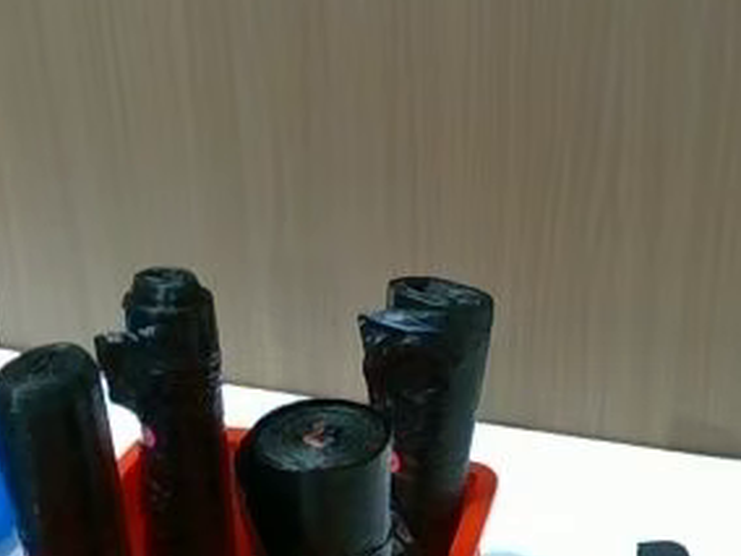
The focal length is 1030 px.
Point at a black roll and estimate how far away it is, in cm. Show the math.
Location: (50, 432)
Edges: (20, 527), (121, 512)
Size in the image = sqrt((121 - 20)^2 + (527 - 512)^2) = 102 px
Physical size: about 3.6 cm
Distance = focal length * physical size / size in the image = 1030 * 3.6 / 102 = 36.4 cm
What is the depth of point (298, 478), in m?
0.311
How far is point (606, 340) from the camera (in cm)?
61.9
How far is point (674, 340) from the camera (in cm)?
60.7
